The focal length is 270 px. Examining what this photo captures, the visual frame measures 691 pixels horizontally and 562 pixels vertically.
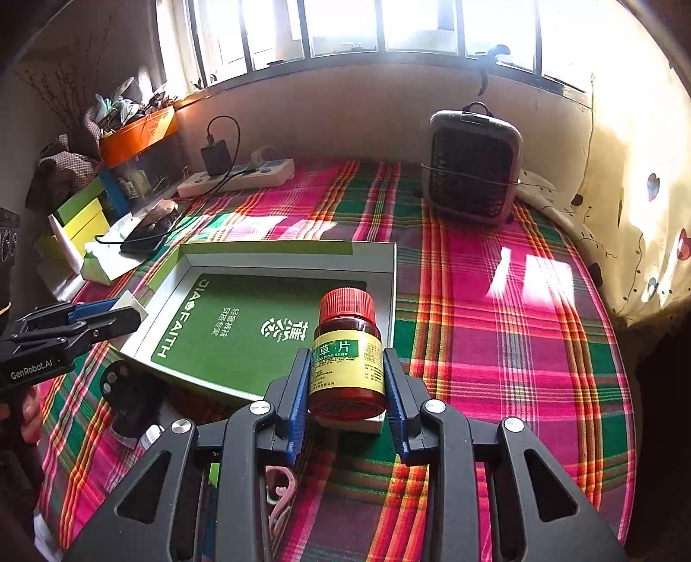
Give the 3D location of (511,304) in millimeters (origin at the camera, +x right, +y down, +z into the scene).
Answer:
(155, 14, 210)

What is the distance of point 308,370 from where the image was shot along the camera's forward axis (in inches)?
4.09

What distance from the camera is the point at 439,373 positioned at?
17.6 cm

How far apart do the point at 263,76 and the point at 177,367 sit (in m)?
0.546

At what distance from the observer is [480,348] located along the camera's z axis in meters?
0.186

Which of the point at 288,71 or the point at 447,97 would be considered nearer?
the point at 447,97

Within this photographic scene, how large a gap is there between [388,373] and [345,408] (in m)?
0.022

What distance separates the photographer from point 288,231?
0.315m

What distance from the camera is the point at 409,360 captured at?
0.616 ft

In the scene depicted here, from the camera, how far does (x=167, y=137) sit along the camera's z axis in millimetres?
484

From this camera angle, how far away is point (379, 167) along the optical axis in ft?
1.466

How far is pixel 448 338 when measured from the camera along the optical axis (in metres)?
0.196

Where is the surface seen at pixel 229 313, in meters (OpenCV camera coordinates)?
(-0.107, 0.022, 0.232)

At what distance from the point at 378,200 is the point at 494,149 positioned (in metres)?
0.177

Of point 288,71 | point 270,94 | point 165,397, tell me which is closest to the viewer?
point 165,397

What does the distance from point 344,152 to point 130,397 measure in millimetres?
518

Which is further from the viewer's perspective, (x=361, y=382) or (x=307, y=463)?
(x=307, y=463)

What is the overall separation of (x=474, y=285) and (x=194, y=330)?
0.883 feet

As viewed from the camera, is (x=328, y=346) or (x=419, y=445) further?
(x=328, y=346)

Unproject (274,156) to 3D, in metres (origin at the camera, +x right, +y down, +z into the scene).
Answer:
(-0.143, -0.275, 0.485)

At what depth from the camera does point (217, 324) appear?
22.4cm

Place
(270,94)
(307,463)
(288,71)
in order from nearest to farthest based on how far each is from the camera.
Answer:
1. (307,463)
2. (288,71)
3. (270,94)

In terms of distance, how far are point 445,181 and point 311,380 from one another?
0.277 metres
